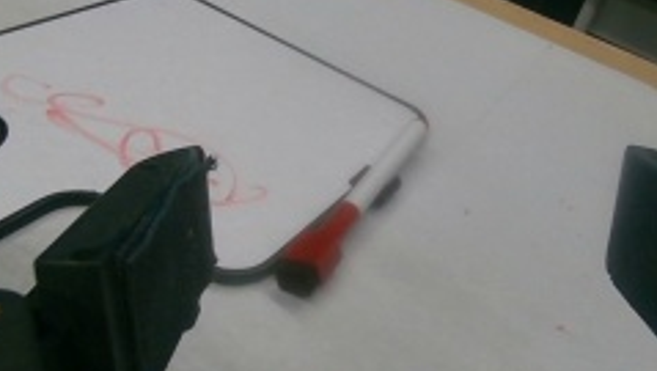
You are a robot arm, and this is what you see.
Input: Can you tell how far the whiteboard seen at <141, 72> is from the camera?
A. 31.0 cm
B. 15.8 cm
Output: A.
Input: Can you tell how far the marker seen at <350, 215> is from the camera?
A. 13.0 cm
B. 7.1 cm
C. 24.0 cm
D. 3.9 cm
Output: C.
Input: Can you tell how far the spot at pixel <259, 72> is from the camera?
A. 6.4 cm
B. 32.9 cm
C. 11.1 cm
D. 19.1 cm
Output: B.
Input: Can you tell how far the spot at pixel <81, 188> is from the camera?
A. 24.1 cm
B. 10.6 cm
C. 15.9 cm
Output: A.
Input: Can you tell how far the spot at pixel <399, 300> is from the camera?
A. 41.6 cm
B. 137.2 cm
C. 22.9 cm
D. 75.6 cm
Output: C.
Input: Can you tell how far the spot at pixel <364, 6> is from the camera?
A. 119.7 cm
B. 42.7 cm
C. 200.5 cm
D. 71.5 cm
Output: B.
